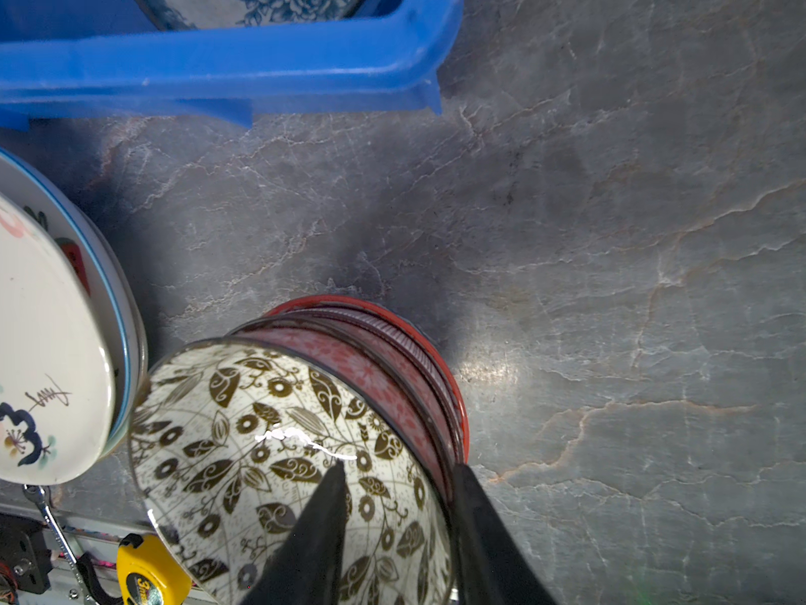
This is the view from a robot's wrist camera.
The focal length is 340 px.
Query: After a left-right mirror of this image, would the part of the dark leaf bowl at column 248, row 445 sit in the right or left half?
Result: right
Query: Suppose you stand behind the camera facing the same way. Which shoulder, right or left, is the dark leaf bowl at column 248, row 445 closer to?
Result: left
